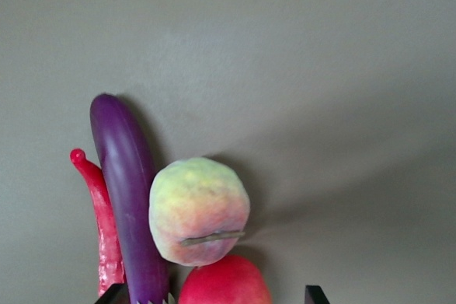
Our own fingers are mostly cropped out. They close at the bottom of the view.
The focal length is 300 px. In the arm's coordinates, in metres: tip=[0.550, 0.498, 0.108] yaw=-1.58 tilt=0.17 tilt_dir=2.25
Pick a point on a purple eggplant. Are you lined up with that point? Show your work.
Purple eggplant: at (125, 158)
Going straight down, the gripper lands at: (235, 242)
Gap right in the image ≈ -0.086 m
Gap up in the image ≈ 0.062 m
Image right, in the arm's axes = (cos(yaw), sin(yaw)) = (cos(-1.58), sin(-1.58)) = (-0.009, -1.000)
Image up, in the arm's axes = (-sin(yaw), cos(yaw)) = (1.000, -0.009)
Move = gap right * image right + gap up * image up = -0.086 * (-0.009, -1.000) + 0.062 * (1.000, -0.009) = (0.063, 0.085) m
New position = tip + move = (0.550, 0.498) + (0.063, 0.085) = (0.613, 0.583) m
Length of the move = sqrt(0.063^2 + 0.085^2) = 0.106 m
Lined up (within 0.02 m)? 0.106 >= 0.02, so no
